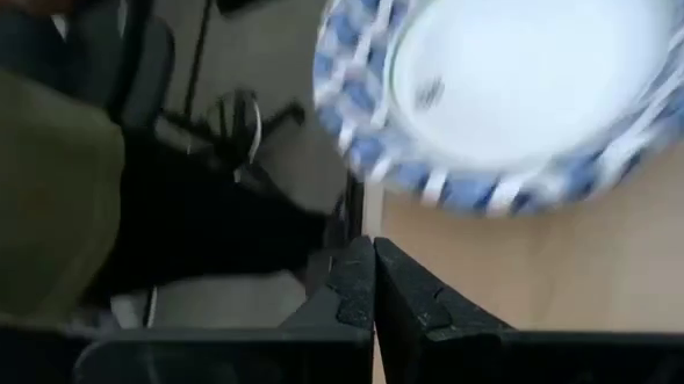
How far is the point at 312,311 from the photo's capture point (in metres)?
0.065

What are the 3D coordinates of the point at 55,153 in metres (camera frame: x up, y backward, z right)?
(0.054, -0.520, -0.407)

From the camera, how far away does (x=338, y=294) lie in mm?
70

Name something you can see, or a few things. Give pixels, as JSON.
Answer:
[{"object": "shelved bowl", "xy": [519, 81]}, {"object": "shelf board", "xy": [542, 268]}]

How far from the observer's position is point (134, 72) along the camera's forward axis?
1.123 m

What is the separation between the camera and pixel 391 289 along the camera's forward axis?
3.00 inches

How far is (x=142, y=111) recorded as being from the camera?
1.104 meters

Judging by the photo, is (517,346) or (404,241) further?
(404,241)

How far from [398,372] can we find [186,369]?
5.1 cm

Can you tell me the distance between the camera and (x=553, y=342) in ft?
0.114

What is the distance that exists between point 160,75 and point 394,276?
124.6 centimetres

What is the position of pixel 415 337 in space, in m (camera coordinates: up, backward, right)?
(-0.024, -0.063, 0.012)

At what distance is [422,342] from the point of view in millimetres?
60

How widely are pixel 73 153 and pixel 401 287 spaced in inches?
24.64

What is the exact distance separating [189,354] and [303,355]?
0.010m

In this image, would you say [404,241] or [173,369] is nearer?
[173,369]

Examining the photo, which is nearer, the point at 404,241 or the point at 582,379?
the point at 582,379

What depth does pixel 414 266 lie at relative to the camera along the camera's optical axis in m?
0.084
